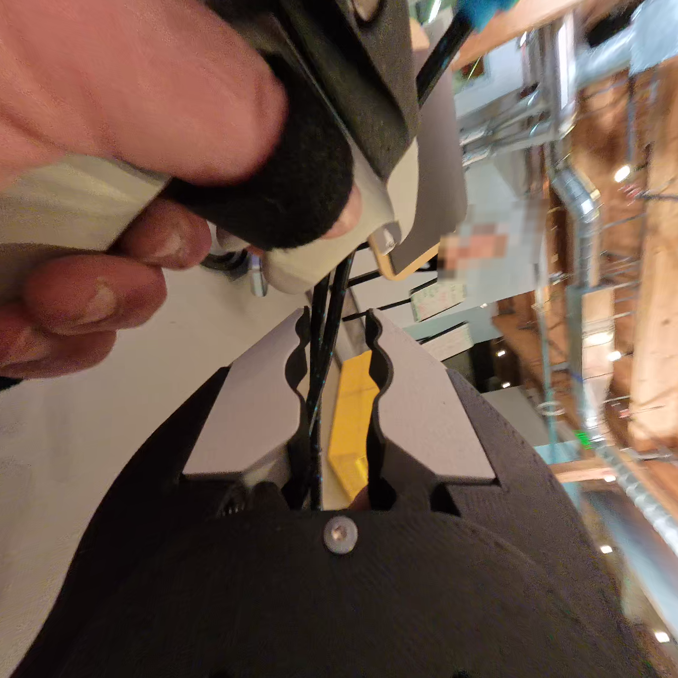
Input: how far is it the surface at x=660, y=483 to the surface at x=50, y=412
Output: Roughly 17.7 ft
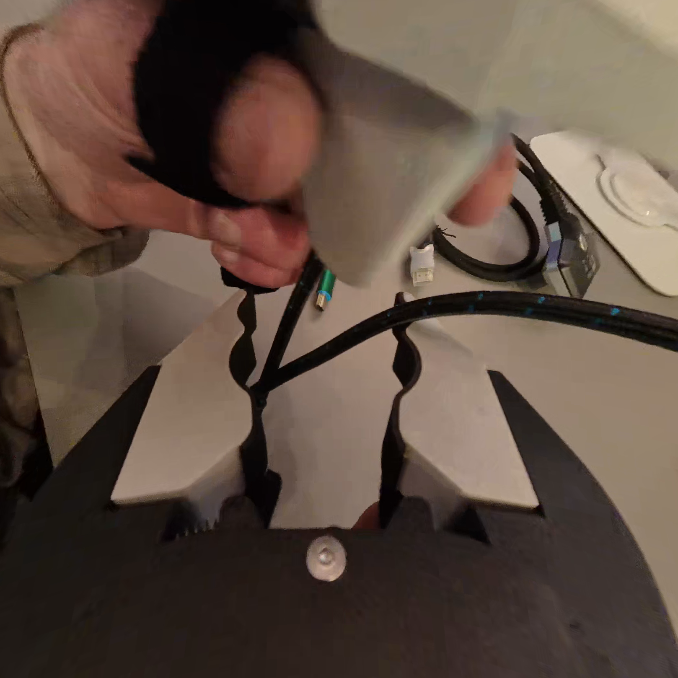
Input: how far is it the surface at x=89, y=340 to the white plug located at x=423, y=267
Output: Roughly 0.8 ft
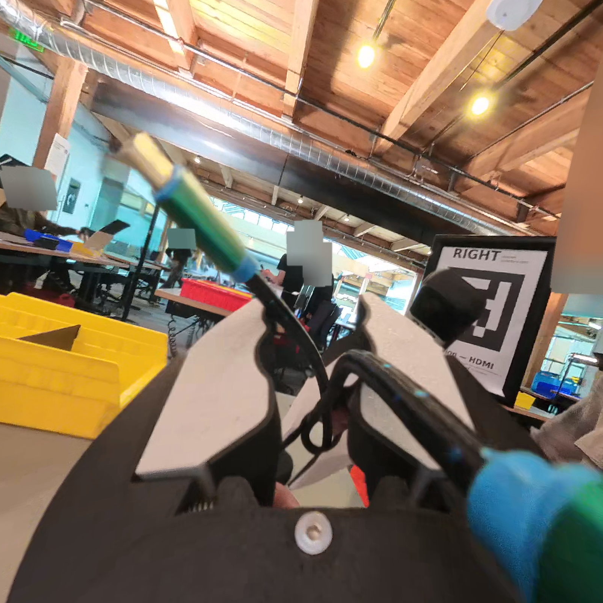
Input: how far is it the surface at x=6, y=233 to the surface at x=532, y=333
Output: Roughly 12.0 ft
